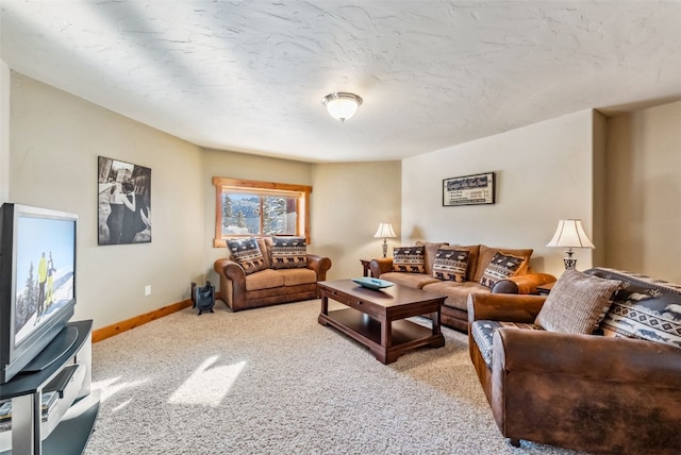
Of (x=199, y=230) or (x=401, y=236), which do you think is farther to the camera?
(x=401, y=236)

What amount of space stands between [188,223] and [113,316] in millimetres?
1479

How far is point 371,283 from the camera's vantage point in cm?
303

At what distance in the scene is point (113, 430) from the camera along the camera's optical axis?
158 cm

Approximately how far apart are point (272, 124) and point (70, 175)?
192cm

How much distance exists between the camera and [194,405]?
5.91 ft

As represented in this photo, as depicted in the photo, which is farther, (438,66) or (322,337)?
(322,337)

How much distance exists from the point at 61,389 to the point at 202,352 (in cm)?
120

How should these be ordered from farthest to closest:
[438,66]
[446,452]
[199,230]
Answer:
[199,230] > [438,66] > [446,452]

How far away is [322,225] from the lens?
531 centimetres

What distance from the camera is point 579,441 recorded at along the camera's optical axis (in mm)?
1372

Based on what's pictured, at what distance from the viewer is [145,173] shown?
3291 mm

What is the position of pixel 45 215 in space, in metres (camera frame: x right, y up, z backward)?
(-1.47, 0.06, -1.43)

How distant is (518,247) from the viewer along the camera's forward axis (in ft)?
11.4

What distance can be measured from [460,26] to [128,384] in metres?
3.16

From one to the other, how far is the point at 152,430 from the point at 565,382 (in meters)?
2.16

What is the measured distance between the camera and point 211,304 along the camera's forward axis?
3.67 metres

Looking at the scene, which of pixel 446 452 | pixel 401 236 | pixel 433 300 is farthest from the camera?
pixel 401 236

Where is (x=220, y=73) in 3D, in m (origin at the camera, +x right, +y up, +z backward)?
(-0.90, 1.16, -2.15)

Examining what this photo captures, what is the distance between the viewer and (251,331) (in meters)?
3.07

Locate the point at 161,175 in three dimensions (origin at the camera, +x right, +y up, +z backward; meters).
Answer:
(-2.22, 0.64, -3.54)

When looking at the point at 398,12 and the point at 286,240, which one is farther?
the point at 286,240

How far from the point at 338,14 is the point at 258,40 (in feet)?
1.78
